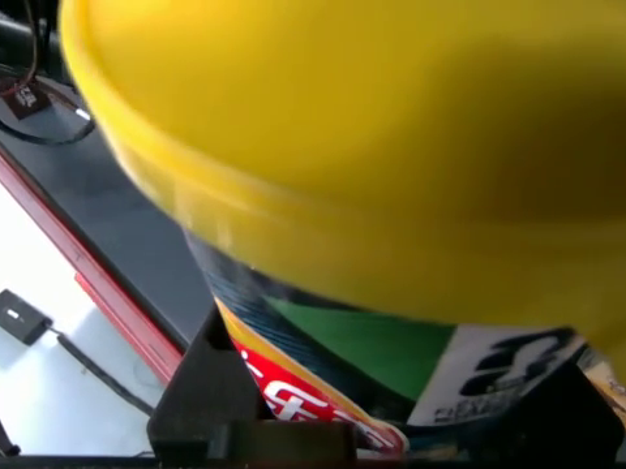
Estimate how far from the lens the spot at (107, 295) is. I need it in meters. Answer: about 0.405 meters
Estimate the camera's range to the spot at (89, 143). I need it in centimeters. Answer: about 50.9 centimeters
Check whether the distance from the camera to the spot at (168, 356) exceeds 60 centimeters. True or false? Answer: false
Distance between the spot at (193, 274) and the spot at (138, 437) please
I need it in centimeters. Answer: about 98.1 centimeters
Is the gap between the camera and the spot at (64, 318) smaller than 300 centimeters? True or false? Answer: true
